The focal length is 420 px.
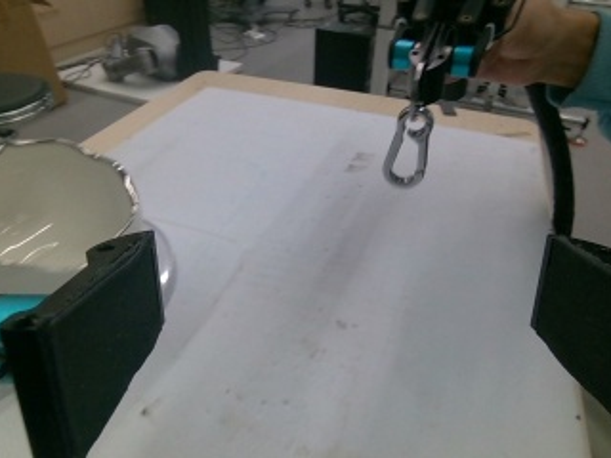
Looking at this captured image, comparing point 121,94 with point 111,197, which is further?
point 121,94

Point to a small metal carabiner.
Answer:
[407, 145]

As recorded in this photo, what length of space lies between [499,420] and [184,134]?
1.543 feet

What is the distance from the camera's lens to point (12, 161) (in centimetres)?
29.8

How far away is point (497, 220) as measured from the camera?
0.421 m

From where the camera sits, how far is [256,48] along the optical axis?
2.995 metres

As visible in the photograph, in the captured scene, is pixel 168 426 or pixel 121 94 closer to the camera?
pixel 168 426

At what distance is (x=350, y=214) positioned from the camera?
1.377ft

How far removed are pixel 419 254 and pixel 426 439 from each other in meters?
0.168

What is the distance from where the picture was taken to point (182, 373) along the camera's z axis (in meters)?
0.280

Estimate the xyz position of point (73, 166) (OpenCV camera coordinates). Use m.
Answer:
(-0.181, -0.048, 0.322)

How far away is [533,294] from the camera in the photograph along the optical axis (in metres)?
0.343

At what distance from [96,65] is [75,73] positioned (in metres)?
0.147

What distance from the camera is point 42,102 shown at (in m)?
1.116

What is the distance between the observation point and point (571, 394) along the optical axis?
0.276 m

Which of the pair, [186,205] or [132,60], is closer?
[186,205]

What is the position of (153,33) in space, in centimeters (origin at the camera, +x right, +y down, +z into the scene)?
(-80.2, -103.3, 217.6)

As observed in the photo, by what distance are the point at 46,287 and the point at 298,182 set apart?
0.276m
